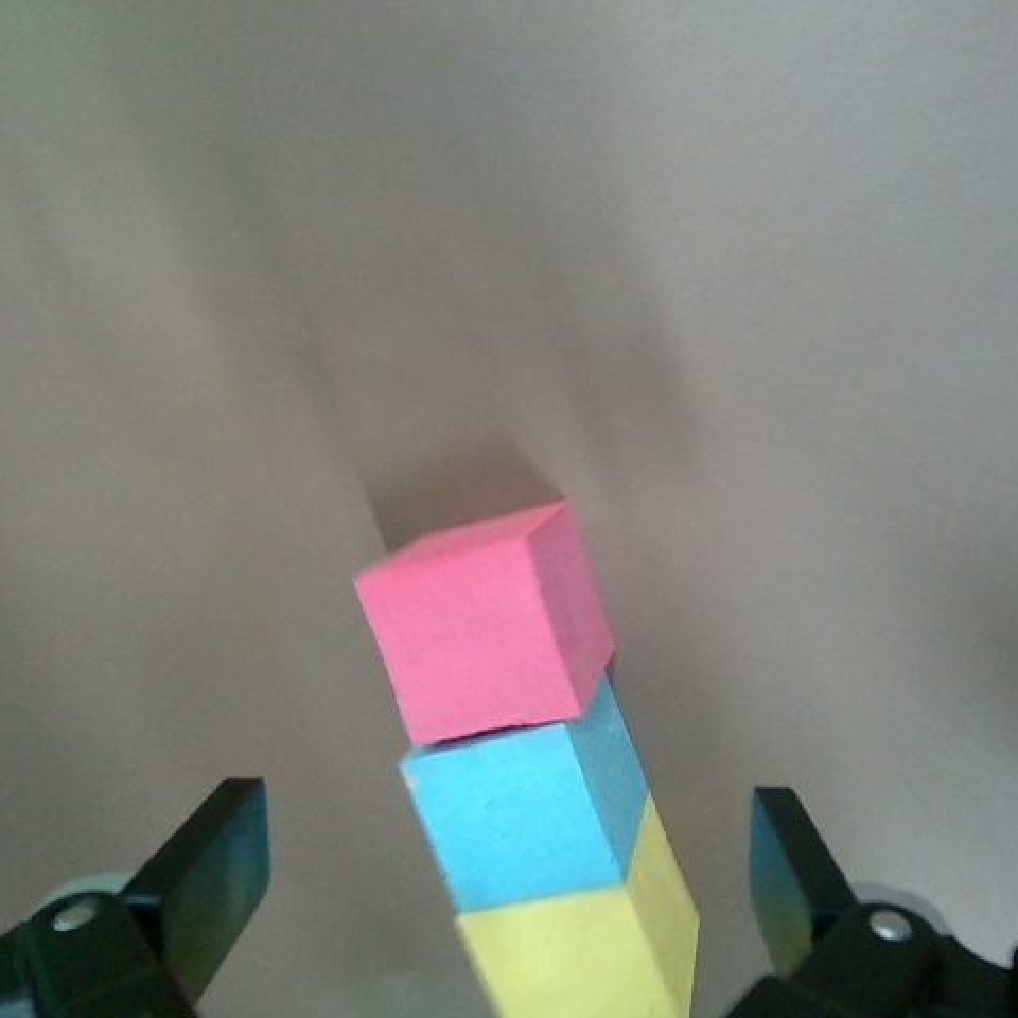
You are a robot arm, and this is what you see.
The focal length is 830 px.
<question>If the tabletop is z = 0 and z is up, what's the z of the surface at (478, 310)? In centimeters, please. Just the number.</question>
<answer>0.0</answer>
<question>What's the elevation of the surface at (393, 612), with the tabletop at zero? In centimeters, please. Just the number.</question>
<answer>5.9</answer>
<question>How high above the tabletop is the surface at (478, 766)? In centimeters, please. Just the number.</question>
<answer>5.9</answer>
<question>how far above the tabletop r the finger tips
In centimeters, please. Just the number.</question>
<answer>15.0</answer>
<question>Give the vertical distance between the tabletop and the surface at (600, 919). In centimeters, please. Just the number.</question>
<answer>5.8</answer>
